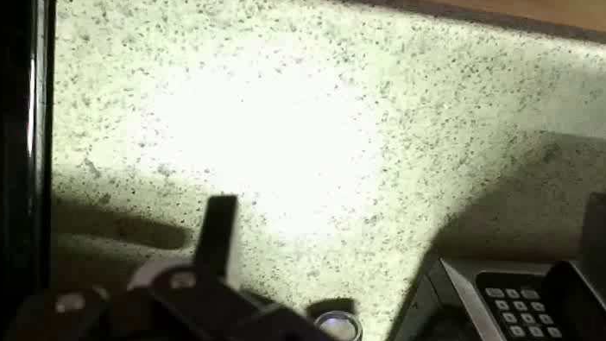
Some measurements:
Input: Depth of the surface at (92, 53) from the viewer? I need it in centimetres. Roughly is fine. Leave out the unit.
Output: 47
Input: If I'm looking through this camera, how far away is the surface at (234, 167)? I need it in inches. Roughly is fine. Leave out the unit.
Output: 22
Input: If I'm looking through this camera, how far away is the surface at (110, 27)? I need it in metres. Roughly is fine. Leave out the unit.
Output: 0.46
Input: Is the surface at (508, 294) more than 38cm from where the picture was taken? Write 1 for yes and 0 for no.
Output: 1
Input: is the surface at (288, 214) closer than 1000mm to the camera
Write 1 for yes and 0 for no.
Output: 1
